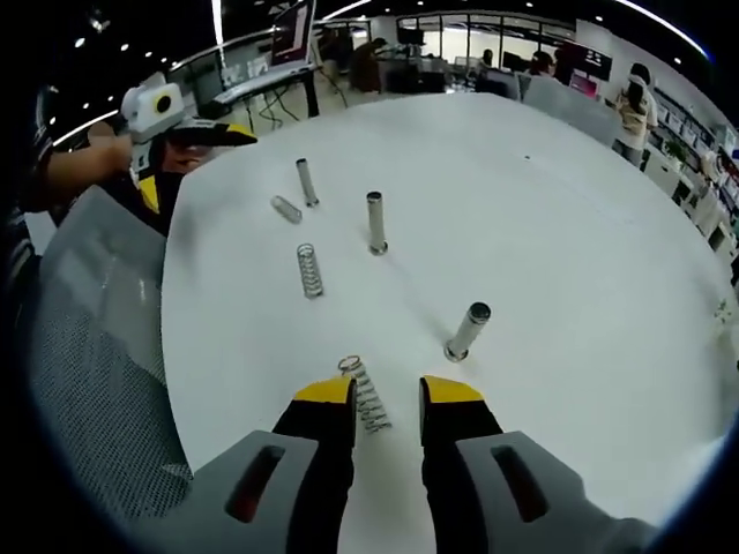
| the point at (298, 134) camera range (centimetres) | 46.2 |
| depth reading for the point at (352, 384) (centimetres) | 10.0 |
| the point at (298, 134) distance from the point at (307, 202) (centimetres) | 31.2 |
| range to the point at (307, 202) (centimetres) | 26.9 |
| the point at (437, 133) camera range (centimetres) | 41.6 |
| the point at (572, 244) to the point at (484, 172) dist (centimetres) | 16.3 |
| range to the point at (497, 252) (centimetres) | 21.4 |
| closer to viewer the point at (484, 172) vs the point at (572, 244) | point at (572, 244) |
